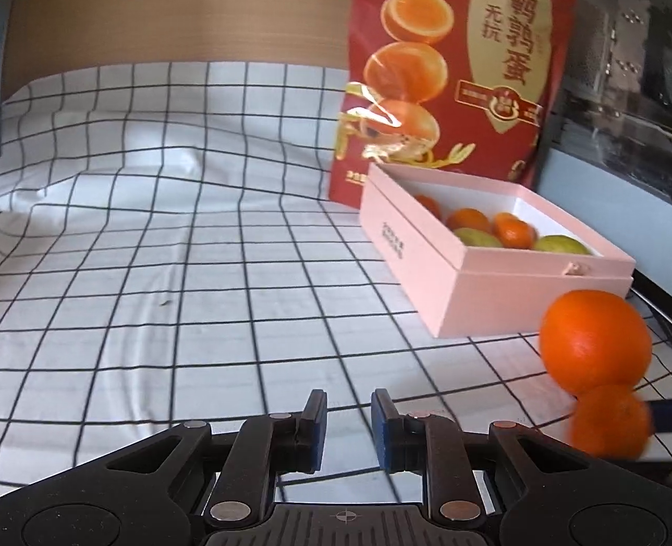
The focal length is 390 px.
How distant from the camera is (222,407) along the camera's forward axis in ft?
0.583

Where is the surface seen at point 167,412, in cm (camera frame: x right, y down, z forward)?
(-8.2, 6.6, 16.8)

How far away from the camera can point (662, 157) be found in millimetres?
325

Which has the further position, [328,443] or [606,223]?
[606,223]

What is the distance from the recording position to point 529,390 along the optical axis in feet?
0.695

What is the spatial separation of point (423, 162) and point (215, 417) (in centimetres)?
33.7

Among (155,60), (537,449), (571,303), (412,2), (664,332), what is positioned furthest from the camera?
(155,60)

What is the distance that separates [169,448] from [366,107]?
0.399 m

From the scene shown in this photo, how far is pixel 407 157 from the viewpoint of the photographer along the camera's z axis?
1.336ft

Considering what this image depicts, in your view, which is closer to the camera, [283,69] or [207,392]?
[207,392]

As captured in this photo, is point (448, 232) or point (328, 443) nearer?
point (328, 443)

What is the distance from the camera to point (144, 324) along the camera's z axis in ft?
0.731

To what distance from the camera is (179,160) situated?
0.376 m

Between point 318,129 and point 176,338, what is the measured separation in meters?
0.341

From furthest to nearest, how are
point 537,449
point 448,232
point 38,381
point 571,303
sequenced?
1. point 448,232
2. point 571,303
3. point 38,381
4. point 537,449

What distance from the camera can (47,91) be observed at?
341 mm

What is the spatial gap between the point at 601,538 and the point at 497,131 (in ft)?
1.413

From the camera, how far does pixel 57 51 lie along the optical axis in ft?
1.079

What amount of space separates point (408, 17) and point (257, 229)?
0.277 metres

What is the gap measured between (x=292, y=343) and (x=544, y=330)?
155 mm

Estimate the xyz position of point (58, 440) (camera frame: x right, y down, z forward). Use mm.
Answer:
(-132, 76, 137)

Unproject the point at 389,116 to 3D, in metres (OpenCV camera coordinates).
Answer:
(0.056, -0.170, 0.396)

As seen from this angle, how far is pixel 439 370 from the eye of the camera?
0.730ft
